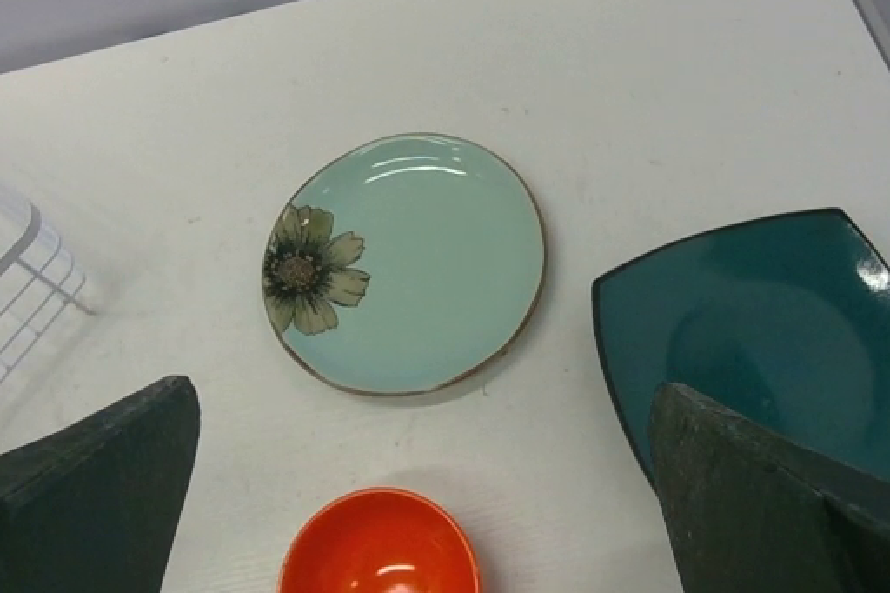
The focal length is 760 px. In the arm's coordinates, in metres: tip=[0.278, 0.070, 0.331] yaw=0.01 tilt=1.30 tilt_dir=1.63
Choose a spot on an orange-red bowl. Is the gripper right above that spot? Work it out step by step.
Orange-red bowl: pixel (378, 583)
Where the gripper would land: (528, 555)
Error right in the image ≈ -0.085 m
Error up in the image ≈ -0.016 m
Image right, in the arm's axes = (cos(yaw), sin(yaw)) = (cos(0.01), sin(0.01)) = (1.000, 0.010)
Image up, in the arm's axes = (-sin(yaw), cos(yaw)) = (-0.010, 1.000)
Move = error right · image right + error up · image up = -0.085 · (1.000, 0.010) + (-0.016) · (-0.010, 1.000) = (-0.085, -0.017) m
Goal = tip + move = (0.278, 0.070) + (-0.085, -0.017) = (0.193, 0.053) m
Distance to move = √((-0.085)² + (-0.017)²) = 0.087 m
Lined up (within 0.02 m)? 0.087 ≥ 0.02, so no
